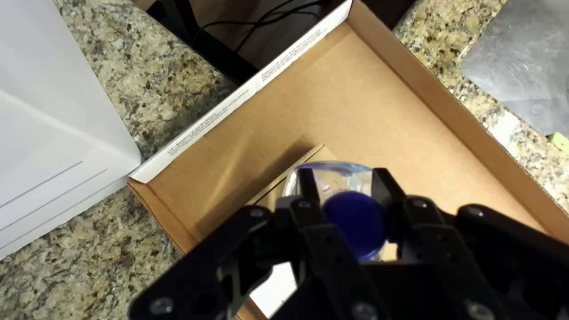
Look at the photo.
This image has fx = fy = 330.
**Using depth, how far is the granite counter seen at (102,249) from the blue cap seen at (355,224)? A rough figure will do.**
31cm

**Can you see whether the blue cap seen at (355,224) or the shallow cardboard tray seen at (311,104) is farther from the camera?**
The shallow cardboard tray

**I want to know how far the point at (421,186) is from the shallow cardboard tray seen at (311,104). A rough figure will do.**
16cm

